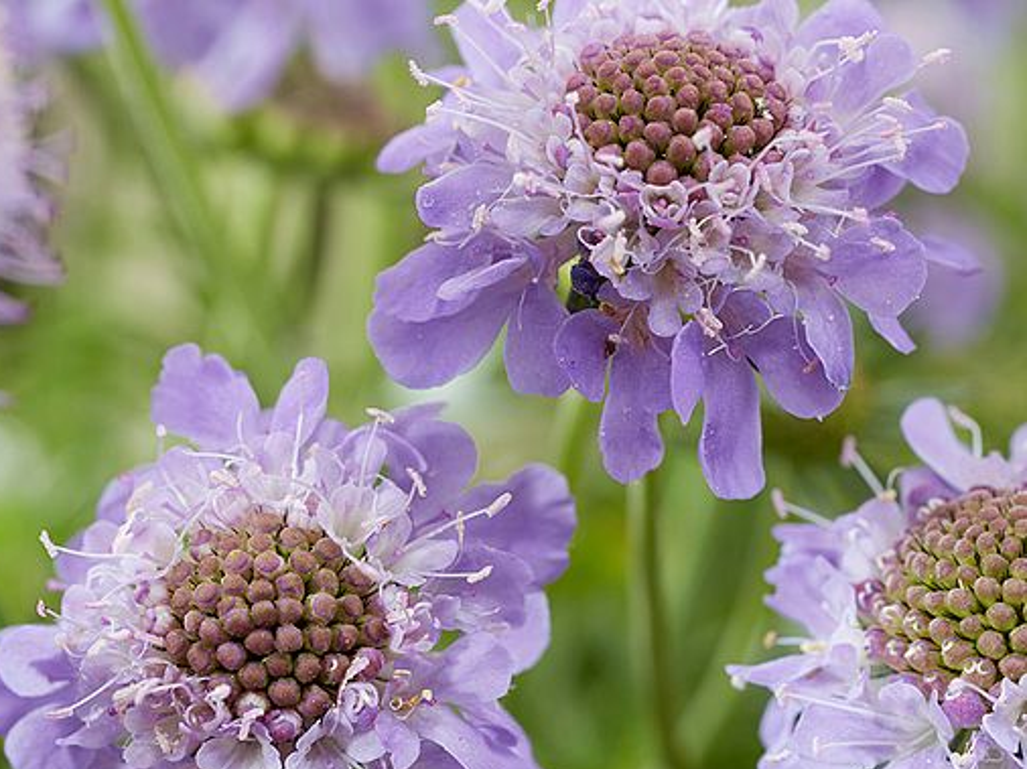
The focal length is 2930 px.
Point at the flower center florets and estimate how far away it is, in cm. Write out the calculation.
Pixel: (275, 619)
Edge pixels: (179, 561), (374, 678)
Apparent size = √((374 - 179)² + (678 - 561)²) = 227 px
True size ≈ 1.6 cm
Depth = focal length × true size / apparent size = 2930 × 1.6 / 227 = 20.7 cm
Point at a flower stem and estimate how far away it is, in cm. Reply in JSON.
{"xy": [660, 644], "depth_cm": 25.3}
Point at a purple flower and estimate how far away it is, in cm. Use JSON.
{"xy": [281, 656], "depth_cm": 21.0}
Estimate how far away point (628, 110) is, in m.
0.21
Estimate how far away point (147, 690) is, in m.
0.21
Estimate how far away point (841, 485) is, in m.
0.26
